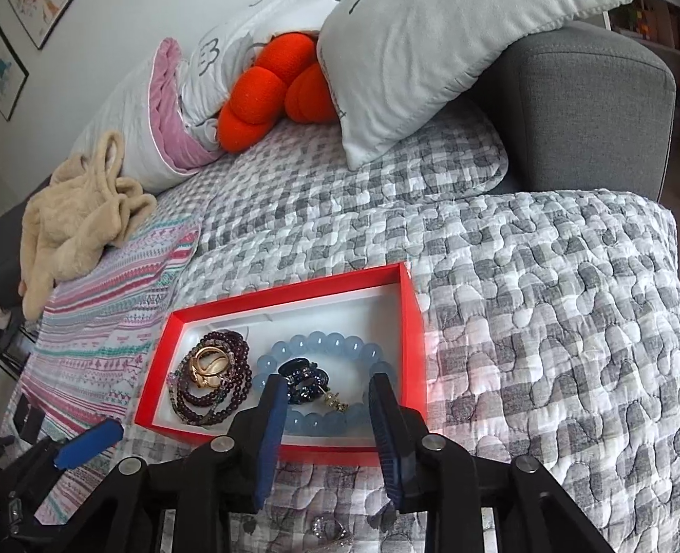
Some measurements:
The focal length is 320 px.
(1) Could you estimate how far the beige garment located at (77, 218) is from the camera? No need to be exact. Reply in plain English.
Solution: The range from the camera to the beige garment located at (77, 218) is 75 cm.
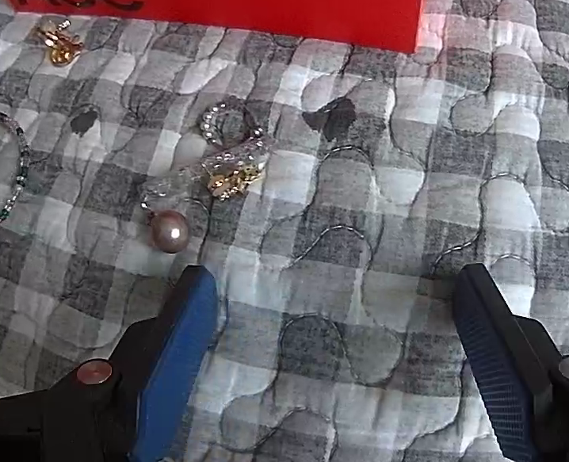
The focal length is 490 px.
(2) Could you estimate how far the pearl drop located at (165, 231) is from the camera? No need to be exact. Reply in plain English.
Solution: The range from the camera to the pearl drop located at (165, 231) is 14 cm.
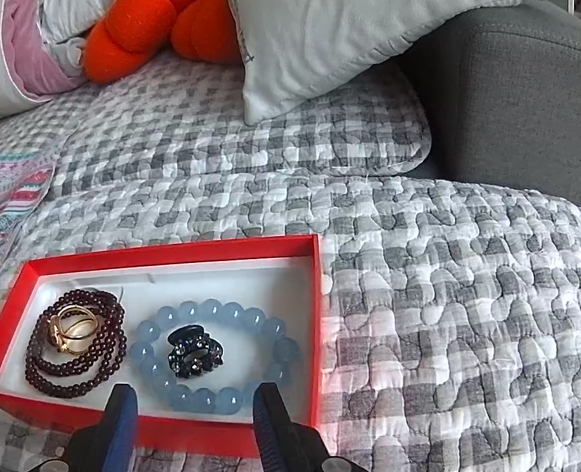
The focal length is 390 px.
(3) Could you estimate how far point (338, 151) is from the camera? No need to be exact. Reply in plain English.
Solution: The range from the camera to point (338, 151) is 36 cm.
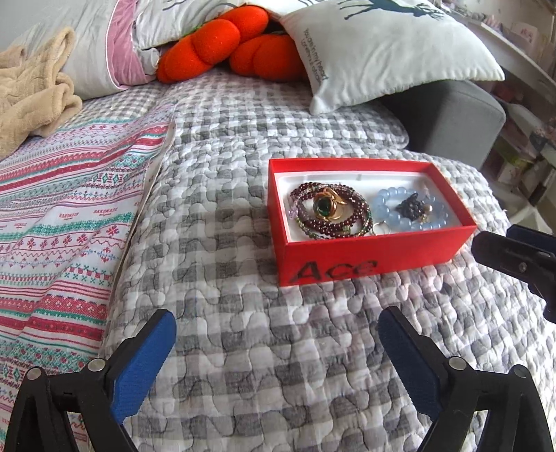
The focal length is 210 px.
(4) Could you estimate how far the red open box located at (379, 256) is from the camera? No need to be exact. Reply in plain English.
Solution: The range from the camera to the red open box located at (379, 256) is 19 cm.
